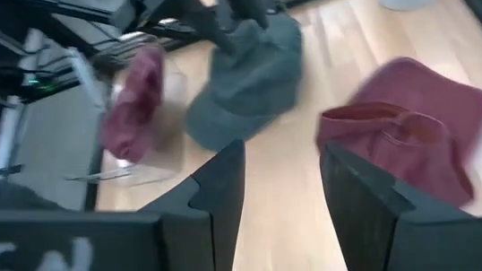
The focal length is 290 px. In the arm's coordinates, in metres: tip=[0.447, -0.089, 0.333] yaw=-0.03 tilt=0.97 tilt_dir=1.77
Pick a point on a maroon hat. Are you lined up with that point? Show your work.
Maroon hat: at (127, 128)
Spot straight below the gripper: (347, 259)
Gap right in the picture: about -0.286 m
Gap up in the picture: about 0.173 m
Picture right, in the arm's axes = (cos(yaw), sin(yaw)) = (cos(-0.03), sin(-0.03)) = (1.000, -0.030)
Picture up, in the arm's axes = (-sin(yaw), cos(yaw)) = (0.030, 1.000)
Move = gap right * picture right + gap up * picture up = -0.286 * (1.000, -0.030) + 0.173 * (0.030, 1.000) = (-0.281, 0.182) m
Goal = tip + move = (0.447, -0.089) + (-0.281, 0.182) = (0.166, 0.093) m
Distance to move = sqrt((-0.281)^2 + 0.182^2) = 0.335 m
Lined up (within 0.02 m)? 0.335 >= 0.02, so no
